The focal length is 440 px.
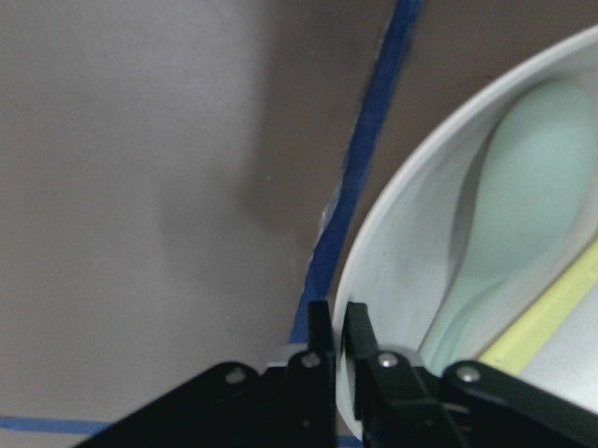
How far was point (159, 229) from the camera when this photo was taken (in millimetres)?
149

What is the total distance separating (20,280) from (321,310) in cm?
10.6

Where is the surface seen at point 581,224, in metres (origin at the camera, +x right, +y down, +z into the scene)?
(0.102, 0.001, 0.162)

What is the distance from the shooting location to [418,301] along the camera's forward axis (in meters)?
0.17

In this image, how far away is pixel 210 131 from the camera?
134 mm

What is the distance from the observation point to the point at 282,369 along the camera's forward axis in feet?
0.36

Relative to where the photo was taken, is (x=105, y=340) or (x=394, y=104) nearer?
(x=394, y=104)

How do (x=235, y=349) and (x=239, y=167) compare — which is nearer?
(x=239, y=167)

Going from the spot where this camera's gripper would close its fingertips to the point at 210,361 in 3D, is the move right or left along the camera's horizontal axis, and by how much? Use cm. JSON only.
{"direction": "left", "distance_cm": 5.2}

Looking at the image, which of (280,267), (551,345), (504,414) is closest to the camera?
(504,414)

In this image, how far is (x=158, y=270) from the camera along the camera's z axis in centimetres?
15.7

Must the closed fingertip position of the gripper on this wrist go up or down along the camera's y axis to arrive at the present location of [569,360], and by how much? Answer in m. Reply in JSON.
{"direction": "down", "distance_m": 0.024}

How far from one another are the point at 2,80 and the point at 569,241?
7.63 inches

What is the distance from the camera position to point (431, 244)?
6.26 inches

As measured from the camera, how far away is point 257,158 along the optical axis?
14.0cm

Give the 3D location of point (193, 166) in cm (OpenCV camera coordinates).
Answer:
(-3.6, -1.8, 13.9)

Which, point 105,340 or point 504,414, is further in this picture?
point 105,340

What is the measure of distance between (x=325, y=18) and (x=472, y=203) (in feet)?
0.26

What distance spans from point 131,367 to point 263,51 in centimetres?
13.6

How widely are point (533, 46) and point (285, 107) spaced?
0.252 ft

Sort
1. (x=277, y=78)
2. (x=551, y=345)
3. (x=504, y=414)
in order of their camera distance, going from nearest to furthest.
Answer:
(x=504, y=414) → (x=277, y=78) → (x=551, y=345)

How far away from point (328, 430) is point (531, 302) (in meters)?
0.13

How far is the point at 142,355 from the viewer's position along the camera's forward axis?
0.582 feet

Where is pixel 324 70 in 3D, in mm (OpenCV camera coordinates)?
(5, -45, 128)

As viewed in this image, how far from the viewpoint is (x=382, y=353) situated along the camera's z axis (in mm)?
117

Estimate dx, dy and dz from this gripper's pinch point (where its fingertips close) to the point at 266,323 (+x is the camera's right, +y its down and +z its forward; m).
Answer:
(-0.027, 0.002, 0.016)

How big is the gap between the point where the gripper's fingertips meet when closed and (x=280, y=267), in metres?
0.03
